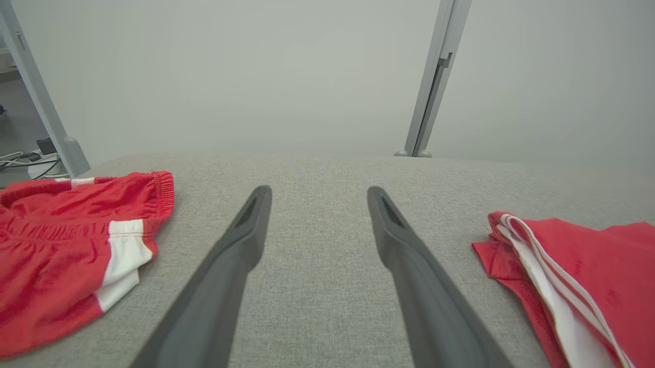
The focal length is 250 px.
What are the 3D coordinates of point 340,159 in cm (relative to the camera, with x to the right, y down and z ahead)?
(2.3, -3.0, 40.3)

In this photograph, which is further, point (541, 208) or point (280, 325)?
point (541, 208)

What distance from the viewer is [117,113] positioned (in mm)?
657

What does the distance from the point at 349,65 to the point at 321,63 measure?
2.65 inches

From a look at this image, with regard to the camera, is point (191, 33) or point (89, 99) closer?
point (191, 33)

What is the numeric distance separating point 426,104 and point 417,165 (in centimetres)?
33.5

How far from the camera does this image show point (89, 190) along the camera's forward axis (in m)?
0.25

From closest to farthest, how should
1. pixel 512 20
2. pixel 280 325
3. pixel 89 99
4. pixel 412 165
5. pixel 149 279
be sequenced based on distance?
pixel 280 325 → pixel 149 279 → pixel 412 165 → pixel 512 20 → pixel 89 99

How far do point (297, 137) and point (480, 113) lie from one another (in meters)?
0.50

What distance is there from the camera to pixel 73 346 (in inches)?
6.13

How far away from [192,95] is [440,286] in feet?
2.37

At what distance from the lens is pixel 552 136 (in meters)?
0.69

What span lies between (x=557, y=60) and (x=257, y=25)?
724 mm

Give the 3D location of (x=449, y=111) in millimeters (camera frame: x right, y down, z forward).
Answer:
(328, -178, 662)

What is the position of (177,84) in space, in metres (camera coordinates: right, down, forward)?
(-0.375, -0.236, 0.618)

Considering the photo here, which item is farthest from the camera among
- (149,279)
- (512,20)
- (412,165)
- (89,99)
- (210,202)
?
(89,99)

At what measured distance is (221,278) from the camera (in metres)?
0.07

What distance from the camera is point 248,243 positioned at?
7.8 centimetres

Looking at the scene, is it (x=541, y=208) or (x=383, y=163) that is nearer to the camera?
(x=541, y=208)

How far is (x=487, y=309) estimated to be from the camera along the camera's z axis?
189 mm

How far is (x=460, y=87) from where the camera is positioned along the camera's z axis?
62.8 centimetres

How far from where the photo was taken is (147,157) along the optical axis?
39.9 centimetres

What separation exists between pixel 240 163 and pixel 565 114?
848 mm
